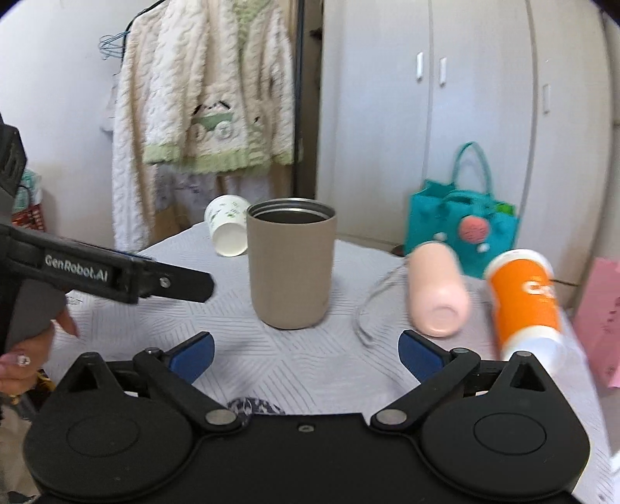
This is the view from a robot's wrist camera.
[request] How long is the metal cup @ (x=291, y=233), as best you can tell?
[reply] It comes to about 118 millimetres.
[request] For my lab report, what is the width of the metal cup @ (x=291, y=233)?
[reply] My estimate is 70 millimetres.
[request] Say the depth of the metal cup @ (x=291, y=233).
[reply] It's about 209 millimetres away.
